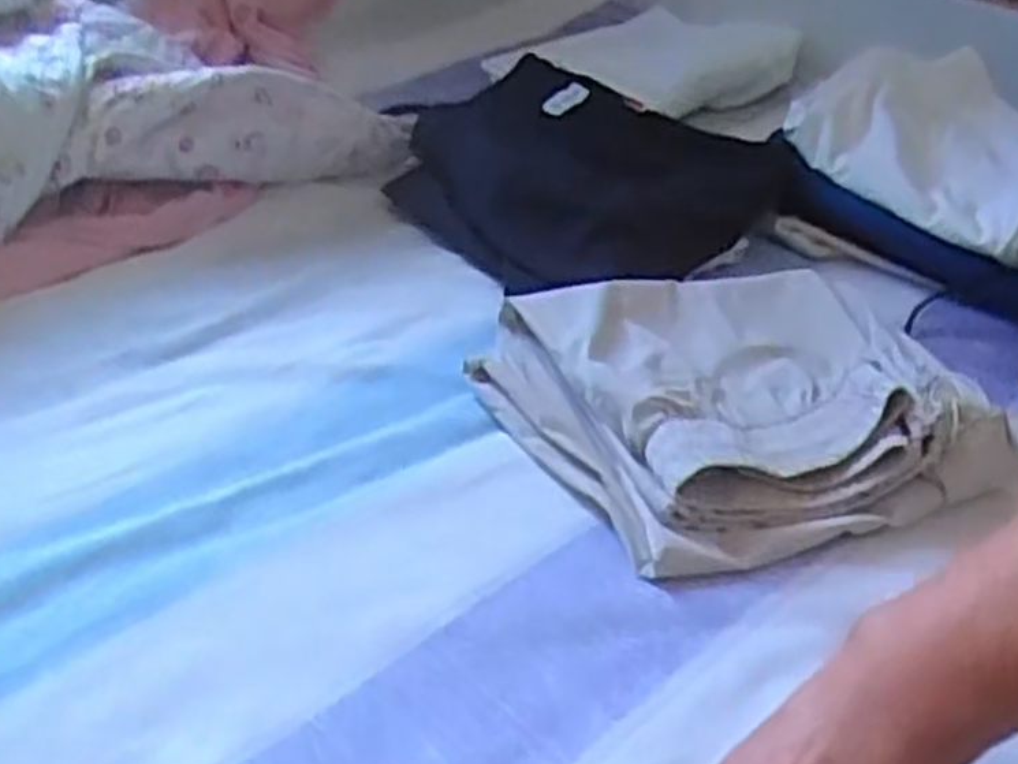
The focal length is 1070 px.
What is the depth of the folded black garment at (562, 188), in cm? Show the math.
Opposite edges: (417, 113), (746, 234)
Real span ≈ 30.4 cm
Apparent span = √((746 - 417)² + (234 - 113)²) = 351 px
Depth = focal length · real span / apparent span = 1070 · 30.4 / 351 = 92.7 cm
